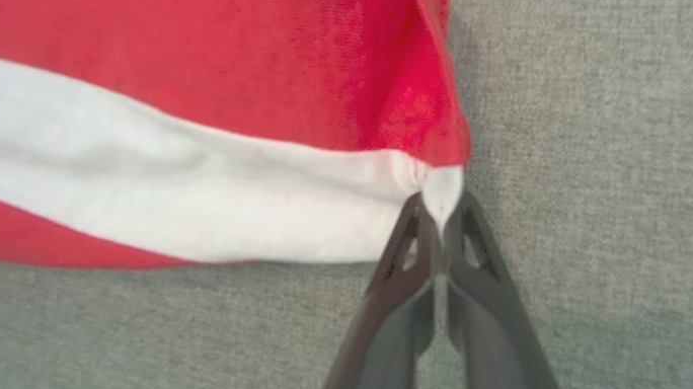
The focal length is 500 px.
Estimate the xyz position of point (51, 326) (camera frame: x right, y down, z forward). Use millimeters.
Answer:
(-90, 41, 170)

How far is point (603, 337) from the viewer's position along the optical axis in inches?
4.07

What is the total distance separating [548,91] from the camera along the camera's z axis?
11.1 centimetres

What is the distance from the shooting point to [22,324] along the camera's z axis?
17.5 cm

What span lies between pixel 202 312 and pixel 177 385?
2.2 cm

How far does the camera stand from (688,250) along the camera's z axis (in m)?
0.097

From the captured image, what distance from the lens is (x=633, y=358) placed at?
10.1 centimetres

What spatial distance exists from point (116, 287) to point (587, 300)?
0.430 ft

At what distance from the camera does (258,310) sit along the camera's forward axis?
138 mm

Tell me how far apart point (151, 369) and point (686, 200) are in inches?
5.77

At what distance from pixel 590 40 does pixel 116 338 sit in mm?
154

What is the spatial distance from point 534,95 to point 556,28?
0.68 inches

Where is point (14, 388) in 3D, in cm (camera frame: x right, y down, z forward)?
(-10.6, 6.2, 17.8)

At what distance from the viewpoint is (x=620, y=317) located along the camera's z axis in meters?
0.102

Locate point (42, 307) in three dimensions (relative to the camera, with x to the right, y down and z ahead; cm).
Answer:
(-9.4, 3.5, 17.2)

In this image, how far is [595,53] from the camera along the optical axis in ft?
0.354

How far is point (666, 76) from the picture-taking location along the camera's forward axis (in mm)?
101
